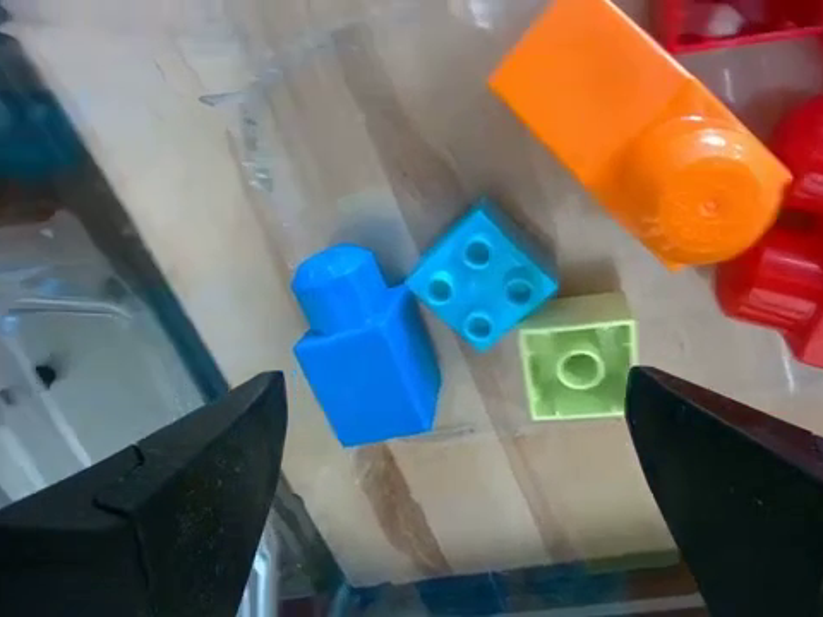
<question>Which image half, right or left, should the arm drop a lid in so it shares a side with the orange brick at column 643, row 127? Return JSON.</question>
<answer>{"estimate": "right"}</answer>
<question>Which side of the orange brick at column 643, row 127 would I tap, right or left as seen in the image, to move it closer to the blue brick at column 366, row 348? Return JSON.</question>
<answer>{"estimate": "right"}</answer>
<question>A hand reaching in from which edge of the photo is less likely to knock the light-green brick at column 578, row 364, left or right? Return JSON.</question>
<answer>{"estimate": "left"}</answer>
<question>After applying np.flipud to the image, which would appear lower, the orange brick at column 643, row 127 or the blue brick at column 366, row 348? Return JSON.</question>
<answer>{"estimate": "the orange brick"}</answer>
